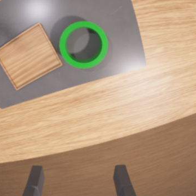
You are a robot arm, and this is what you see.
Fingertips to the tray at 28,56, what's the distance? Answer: 31.6 centimeters
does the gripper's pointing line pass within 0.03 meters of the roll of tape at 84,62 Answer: no
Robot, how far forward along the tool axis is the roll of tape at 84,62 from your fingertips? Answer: 24.9 centimeters
